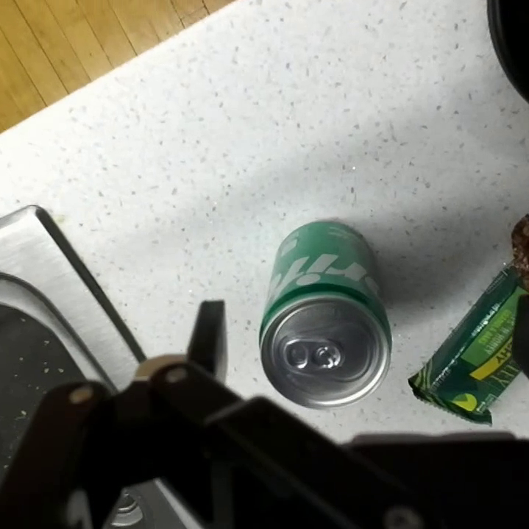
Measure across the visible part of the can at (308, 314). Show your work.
True span ≈ 5.2 cm
Edge pixels: (263, 314), (385, 314)
Apparent span = 385 − 263 = 122 px
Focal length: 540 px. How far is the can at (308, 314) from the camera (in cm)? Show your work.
Depth = focal length × true span / apparent span = 540 × 5.2 / 122 = 23.0 cm
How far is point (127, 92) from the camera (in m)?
0.293
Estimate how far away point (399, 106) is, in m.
0.284
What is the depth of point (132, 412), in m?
0.112
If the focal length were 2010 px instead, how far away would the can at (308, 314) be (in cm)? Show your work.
Depth = focal length × true span / apparent span = 2010 × 5.2 / 122 = 85.7 cm
